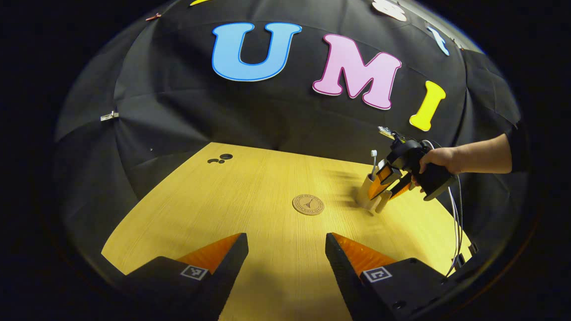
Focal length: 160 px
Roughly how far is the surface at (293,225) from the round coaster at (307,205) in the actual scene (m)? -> My estimate is 0.087 m.
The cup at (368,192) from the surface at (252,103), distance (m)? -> The distance is about 0.536 m.
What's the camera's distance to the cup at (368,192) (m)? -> I'd estimate 0.402 m.
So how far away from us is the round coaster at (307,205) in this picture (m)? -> The round coaster at (307,205) sits about 0.411 m away.
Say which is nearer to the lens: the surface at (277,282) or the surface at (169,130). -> The surface at (277,282) is nearer.
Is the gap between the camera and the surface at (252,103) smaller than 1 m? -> Yes
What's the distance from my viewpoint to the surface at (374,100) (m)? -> It's roughly 0.544 m from the lens.
